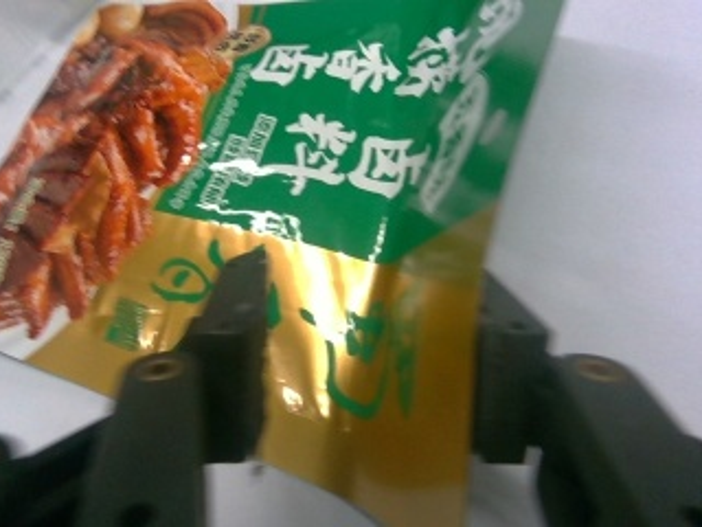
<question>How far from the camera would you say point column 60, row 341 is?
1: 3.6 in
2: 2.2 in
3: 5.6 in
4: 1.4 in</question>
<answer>3</answer>
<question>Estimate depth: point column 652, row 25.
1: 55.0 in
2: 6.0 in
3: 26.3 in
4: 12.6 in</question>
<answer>2</answer>
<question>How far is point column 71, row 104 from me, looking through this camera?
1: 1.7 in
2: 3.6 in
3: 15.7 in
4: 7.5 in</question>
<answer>4</answer>
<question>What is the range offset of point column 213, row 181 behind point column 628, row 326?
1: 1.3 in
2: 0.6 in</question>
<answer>1</answer>
